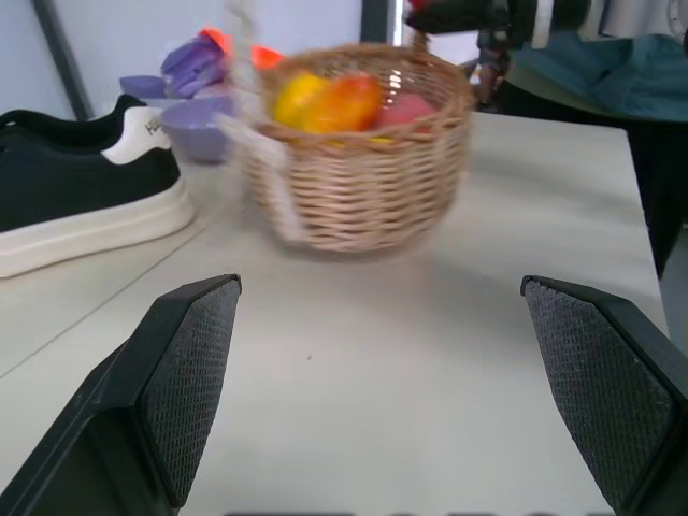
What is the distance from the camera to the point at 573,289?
8.5 centimetres

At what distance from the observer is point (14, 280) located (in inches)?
13.85

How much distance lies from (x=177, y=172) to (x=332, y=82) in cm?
16.8

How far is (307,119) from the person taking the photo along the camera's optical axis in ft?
1.158

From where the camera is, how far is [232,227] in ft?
1.353

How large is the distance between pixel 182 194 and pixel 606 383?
398 millimetres

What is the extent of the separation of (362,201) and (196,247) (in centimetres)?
17.9

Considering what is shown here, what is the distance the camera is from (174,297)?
3.11 inches

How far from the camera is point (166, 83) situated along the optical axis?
707 millimetres

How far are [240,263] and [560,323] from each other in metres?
0.305

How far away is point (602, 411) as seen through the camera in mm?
72

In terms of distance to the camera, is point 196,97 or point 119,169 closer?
point 119,169

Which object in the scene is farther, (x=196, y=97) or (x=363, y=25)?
(x=363, y=25)

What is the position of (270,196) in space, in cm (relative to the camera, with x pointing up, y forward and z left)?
(4.4, 29.5, 5.1)

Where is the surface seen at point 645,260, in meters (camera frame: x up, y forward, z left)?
(-0.001, 0.349, -0.251)

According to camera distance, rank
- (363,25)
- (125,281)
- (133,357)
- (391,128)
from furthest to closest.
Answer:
(363,25) > (125,281) > (391,128) > (133,357)

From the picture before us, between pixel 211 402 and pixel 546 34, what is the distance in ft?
1.055

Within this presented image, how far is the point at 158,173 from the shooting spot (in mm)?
376

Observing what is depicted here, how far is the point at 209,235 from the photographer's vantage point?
1.321 feet

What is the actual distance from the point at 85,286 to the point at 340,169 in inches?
9.26

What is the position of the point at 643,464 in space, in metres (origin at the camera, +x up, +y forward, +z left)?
(-0.031, 0.062, -0.045)

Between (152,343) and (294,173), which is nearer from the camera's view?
(152,343)

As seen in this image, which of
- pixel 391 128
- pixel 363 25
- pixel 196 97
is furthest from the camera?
pixel 363 25
